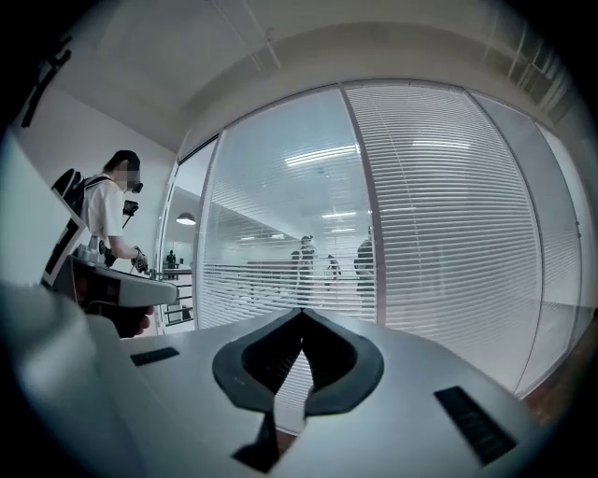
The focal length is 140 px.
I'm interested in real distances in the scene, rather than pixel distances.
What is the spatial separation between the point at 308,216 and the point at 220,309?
28.89 inches

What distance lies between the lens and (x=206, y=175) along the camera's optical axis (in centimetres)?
94.9

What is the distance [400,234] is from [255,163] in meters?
0.856

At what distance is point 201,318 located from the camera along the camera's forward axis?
759 mm

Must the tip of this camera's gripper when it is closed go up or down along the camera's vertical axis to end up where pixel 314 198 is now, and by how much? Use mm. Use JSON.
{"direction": "up", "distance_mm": 231}

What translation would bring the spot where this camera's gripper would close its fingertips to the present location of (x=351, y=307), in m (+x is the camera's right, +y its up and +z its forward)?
(0.207, -0.219, 0.388)

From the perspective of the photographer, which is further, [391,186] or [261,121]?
[261,121]

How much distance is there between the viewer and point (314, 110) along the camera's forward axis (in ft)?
2.391

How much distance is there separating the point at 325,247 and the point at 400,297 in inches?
13.77

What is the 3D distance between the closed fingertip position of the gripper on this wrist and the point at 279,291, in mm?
544

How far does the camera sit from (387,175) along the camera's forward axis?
0.523 m

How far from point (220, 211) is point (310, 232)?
2.030 feet

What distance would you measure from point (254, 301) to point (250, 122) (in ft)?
4.190

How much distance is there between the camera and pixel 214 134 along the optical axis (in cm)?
105.9

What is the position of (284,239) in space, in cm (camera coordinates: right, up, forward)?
(-7.2, -1.0, 64.5)

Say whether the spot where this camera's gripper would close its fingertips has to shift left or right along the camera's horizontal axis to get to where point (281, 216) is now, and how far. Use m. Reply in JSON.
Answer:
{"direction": "left", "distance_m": 0.081}

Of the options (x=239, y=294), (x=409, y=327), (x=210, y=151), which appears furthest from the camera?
(x=210, y=151)

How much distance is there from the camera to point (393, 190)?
1.658ft

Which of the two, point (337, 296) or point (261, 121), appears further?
point (261, 121)

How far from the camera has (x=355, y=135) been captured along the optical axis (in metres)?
0.602

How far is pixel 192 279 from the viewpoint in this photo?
2.628 feet

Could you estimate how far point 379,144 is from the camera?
0.554m

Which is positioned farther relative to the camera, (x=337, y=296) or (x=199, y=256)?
(x=199, y=256)

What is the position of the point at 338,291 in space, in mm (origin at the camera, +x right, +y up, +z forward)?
(152, -214, 523)

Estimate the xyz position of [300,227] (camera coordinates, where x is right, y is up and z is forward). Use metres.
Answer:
(0.002, 0.045, 0.629)

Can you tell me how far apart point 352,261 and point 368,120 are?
2.463 ft

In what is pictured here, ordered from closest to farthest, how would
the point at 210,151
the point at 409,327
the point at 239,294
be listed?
1. the point at 409,327
2. the point at 239,294
3. the point at 210,151
